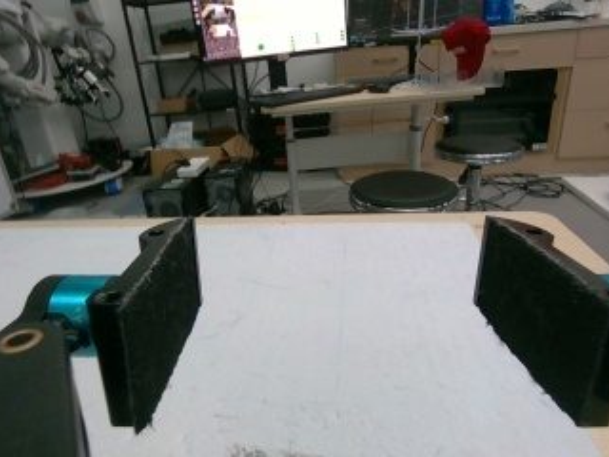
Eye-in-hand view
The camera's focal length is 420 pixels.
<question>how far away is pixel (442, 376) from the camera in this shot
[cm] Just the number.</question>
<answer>24.3</answer>
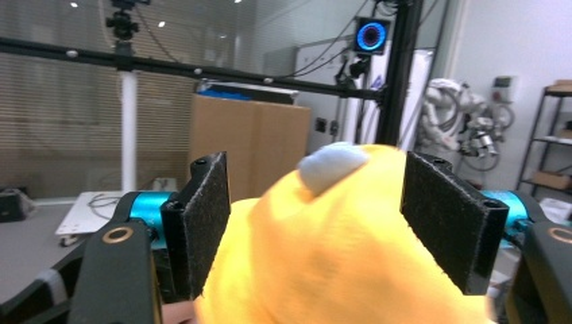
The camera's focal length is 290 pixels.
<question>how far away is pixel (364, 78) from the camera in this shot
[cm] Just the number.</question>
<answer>121.9</answer>
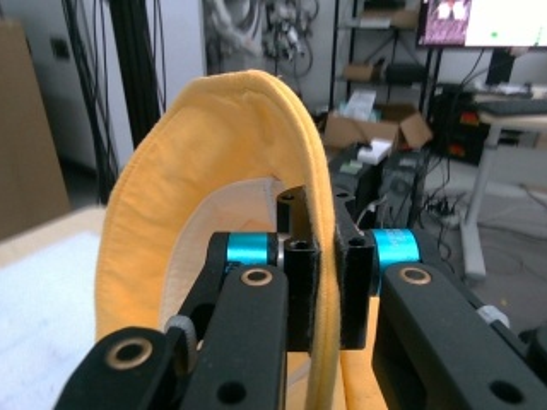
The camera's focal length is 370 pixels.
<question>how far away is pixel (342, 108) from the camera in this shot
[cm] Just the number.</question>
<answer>253.8</answer>
